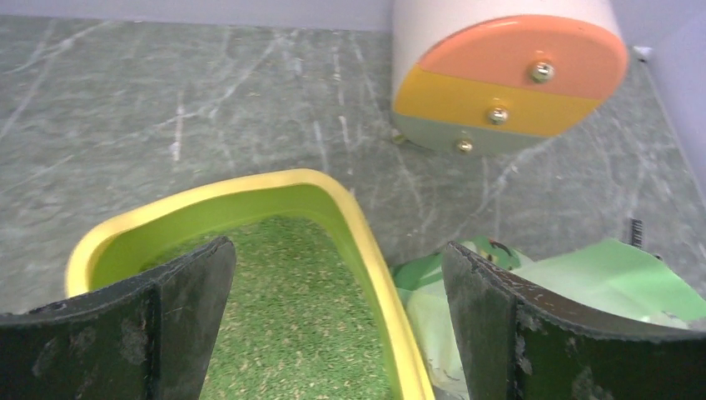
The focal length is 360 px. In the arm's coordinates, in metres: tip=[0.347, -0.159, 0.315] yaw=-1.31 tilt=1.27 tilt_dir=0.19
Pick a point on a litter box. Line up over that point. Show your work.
Litter box: at (136, 246)
Where the gripper would land: (296, 307)
Error right in the picture: about -0.170 m
Error up in the picture: about 0.053 m
Picture right, in the arm's axes = (cos(yaw), sin(yaw)) = (cos(-1.31), sin(-1.31)) = (0.258, -0.966)
Picture up, in the arm's axes = (-sin(yaw), cos(yaw)) = (0.966, 0.258)
Move = error right * picture right + error up * picture up = -0.170 * (0.258, -0.966) + 0.053 * (0.966, 0.258) = (0.007, 0.178) m
New position = tip + move = (0.347, -0.159) + (0.007, 0.178) = (0.354, 0.019) m
Length of the move = sqrt(0.007^2 + 0.178^2) = 0.178 m
Already lined up (within 0.02 m)? 0.178 >= 0.02, so no
